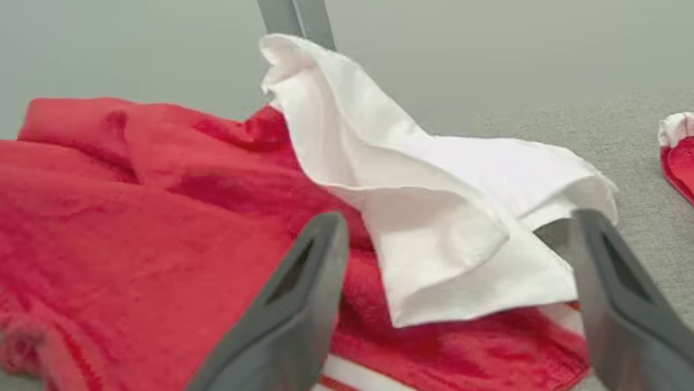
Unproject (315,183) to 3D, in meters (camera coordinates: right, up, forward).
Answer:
(-0.010, 0.004, 0.191)

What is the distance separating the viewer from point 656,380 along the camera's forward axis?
6.8cm

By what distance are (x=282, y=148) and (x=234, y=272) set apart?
0.185ft

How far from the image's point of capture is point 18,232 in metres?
0.190

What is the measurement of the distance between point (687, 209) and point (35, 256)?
0.858 ft

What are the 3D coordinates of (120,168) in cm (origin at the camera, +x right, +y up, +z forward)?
(-7.9, 1.0, 21.5)

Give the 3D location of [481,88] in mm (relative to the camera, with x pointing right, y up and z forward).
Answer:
(166, 132, 679)

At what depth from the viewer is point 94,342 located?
6.85 inches

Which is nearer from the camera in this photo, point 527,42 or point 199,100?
point 527,42

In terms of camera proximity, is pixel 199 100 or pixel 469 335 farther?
pixel 199 100

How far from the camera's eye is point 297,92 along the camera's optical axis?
20.2cm

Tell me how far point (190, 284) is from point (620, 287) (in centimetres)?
14.2

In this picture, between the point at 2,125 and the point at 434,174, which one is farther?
the point at 2,125

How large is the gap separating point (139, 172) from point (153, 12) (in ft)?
1.853

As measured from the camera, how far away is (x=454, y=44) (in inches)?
25.71

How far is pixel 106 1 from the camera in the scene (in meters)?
0.708

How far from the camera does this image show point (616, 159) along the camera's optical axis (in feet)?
0.976

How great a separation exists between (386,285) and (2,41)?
757 mm

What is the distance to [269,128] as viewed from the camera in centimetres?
22.8

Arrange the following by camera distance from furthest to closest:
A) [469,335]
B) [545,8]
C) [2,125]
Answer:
[2,125] > [545,8] > [469,335]

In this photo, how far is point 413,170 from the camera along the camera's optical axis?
0.185m

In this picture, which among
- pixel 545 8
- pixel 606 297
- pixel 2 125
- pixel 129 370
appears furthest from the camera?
pixel 2 125

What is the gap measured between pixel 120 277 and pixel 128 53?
621mm
